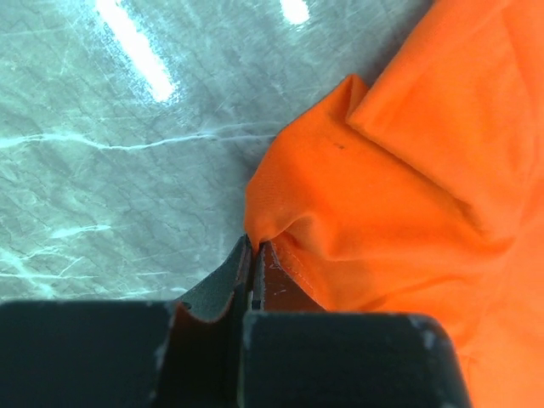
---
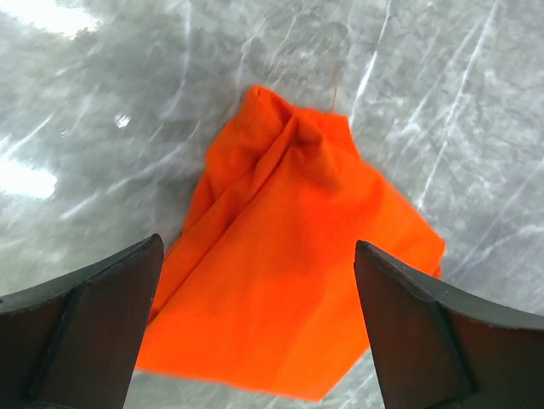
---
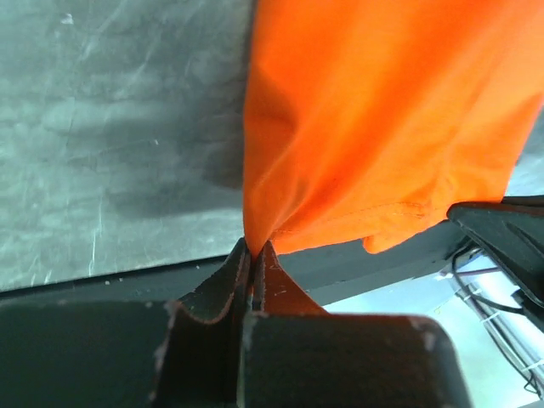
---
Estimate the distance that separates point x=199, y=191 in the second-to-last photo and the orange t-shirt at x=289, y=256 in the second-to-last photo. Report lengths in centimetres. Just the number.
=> 7.3
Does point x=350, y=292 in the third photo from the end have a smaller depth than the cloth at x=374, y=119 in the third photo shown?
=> No.
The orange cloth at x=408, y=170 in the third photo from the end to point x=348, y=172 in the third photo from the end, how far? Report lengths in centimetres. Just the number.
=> 2.8
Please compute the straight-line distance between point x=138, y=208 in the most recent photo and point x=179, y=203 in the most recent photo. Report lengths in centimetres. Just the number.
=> 1.7
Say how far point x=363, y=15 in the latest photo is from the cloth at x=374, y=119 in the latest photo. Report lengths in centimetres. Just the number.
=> 4.7
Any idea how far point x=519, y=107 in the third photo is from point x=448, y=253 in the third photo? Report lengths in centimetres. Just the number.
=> 25.7
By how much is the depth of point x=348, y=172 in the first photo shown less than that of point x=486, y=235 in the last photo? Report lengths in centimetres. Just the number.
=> 7.5
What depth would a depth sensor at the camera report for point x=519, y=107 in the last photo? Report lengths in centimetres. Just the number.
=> 18.6
